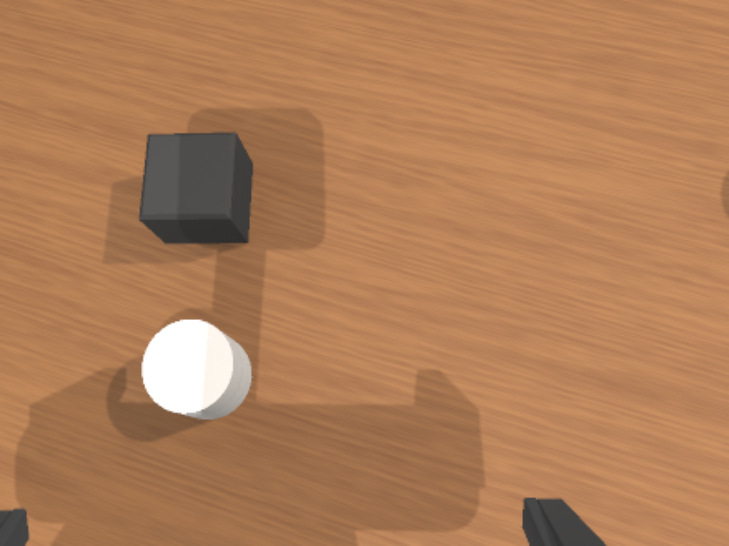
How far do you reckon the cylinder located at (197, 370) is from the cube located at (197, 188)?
61 millimetres.
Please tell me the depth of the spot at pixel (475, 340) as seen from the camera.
280 millimetres.
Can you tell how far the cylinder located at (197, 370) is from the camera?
256 millimetres.
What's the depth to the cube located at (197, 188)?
268 millimetres.
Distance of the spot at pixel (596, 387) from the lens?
274 millimetres.
